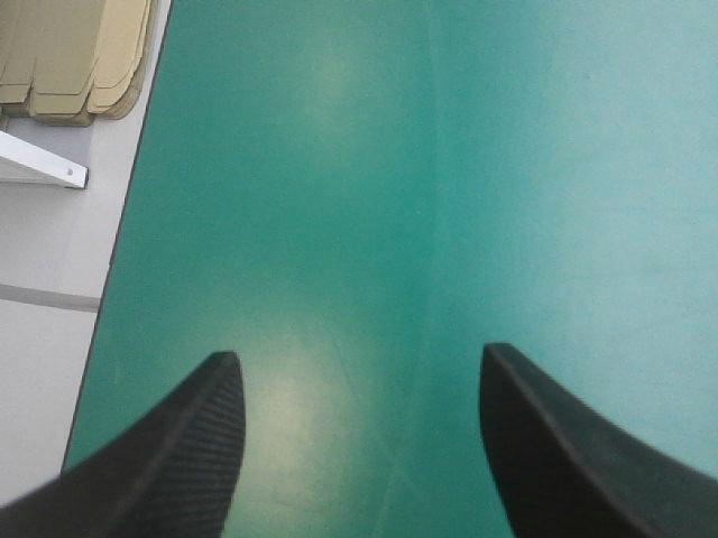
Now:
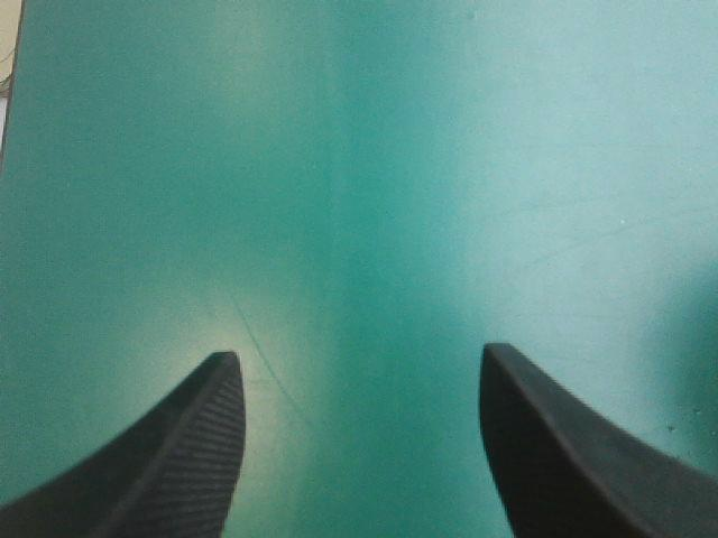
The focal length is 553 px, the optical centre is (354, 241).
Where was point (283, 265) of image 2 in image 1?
[381, 304]
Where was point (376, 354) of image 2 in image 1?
[469, 405]
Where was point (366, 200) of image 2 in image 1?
[468, 247]
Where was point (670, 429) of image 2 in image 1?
out of view
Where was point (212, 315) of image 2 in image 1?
[308, 347]
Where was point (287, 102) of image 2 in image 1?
[396, 147]
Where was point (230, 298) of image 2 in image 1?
[327, 332]
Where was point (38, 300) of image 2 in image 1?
[149, 317]
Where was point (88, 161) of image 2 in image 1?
[206, 191]
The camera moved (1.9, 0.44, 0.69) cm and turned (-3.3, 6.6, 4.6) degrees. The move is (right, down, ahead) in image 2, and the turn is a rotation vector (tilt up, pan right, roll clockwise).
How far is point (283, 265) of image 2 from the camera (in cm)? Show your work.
Match in image 1: (381, 304)
Lens distortion: small
Corrected for the turn = (381, 304) rotated by (3.3, -6.6, -4.6) degrees = (321, 272)
Shift in x = 321 - 283 = 38 px
Pixels from centre = 321 - 354 = -33 px
Depth = (focal length * move right - pixels from centre * move ahead) / shift = (553 * 1.9 - (-33) * 0.69) / 38 = (1050.7 - (-22.77)) / 38 = 1073.47 / 38 = 28.2 cm
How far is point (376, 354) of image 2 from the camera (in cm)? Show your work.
Match in image 1: (469, 405)
Lens distortion: small
Corrected for the turn = (469, 405) rotated by (3.3, -6.6, -4.6) degrees = (414, 361)
Shift in x = 414 - 376 = 38 px
Pixels from centre = 414 - 354 = 60 px
Depth = (focal length * move right - pixels from centre * move ahead) / shift = (553 * 1.9 - 60 * 0.69) / 38 = (1050.7 - 41.4) / 38 = 1009.3 / 38 = 26.6 cm
